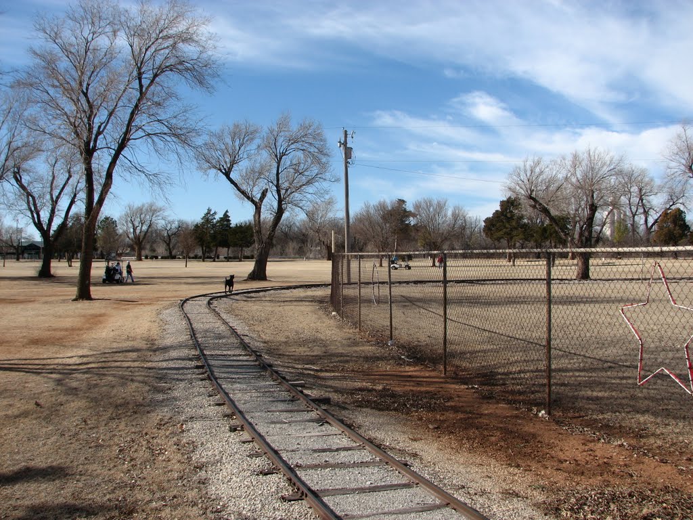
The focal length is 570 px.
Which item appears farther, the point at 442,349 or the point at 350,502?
the point at 442,349

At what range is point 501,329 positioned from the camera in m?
13.8

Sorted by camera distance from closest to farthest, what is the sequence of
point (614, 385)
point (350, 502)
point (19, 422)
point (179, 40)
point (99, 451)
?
1. point (350, 502)
2. point (99, 451)
3. point (19, 422)
4. point (614, 385)
5. point (179, 40)

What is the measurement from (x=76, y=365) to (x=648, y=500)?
9.05 metres

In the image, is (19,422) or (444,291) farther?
(444,291)

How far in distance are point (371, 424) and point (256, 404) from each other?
63.7 inches

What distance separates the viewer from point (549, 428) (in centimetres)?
629

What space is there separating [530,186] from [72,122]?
3377 centimetres

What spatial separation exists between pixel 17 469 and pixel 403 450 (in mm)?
3510

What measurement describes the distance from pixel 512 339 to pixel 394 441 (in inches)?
282

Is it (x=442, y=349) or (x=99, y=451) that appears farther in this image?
(x=442, y=349)

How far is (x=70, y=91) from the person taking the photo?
72.0 ft

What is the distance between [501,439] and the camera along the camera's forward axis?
593 centimetres

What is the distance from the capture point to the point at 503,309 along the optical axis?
1848 centimetres

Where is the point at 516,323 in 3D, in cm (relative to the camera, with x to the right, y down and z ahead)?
(448, 167, 1495)

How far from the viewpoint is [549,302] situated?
647 cm

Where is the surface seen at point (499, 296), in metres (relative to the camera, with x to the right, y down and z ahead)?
(5.73, 1.35, 21.12)

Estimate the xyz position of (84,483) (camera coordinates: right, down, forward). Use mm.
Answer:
(-2181, 1859, 4715)

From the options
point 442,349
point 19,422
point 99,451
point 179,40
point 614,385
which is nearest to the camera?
point 99,451

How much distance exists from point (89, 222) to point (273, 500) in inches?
858

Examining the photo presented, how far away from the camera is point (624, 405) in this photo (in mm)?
7129

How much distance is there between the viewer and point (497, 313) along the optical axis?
17203 millimetres

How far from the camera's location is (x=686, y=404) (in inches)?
280
